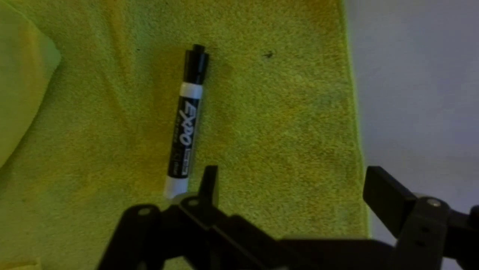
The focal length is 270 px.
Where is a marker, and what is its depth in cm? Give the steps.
Location: (197, 57)
Endpoints: (175, 196), (198, 45)
Size in the image = sqrt((198 - 175)^2 + (196 - 45)^2) = 153 px
Real size: about 12.1 cm
Distance from the camera = focal length * real size / size in the image = 270 * 12.1 / 153 = 21.4 cm
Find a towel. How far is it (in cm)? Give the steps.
Location: (84, 169)
Endpoints: (24, 134), (357, 134)
Size in the image = 357 - 24 = 333 px
Real size: about 29.4 cm
Distance from the camera = focal length * real size / size in the image = 270 * 29.4 / 333 = 23.8 cm
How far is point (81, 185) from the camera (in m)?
0.257
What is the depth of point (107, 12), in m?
0.219
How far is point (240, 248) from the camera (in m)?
0.083
